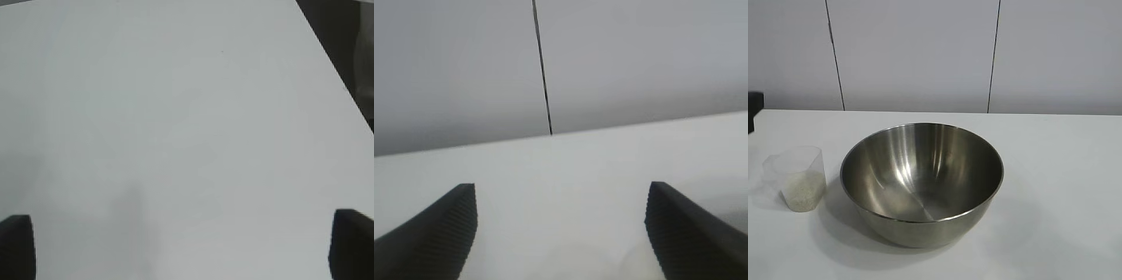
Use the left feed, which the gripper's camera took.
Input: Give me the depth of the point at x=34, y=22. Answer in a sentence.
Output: Measured from the camera, the point at x=34, y=22 is 23.3 inches away.
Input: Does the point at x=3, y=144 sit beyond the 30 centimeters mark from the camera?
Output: yes
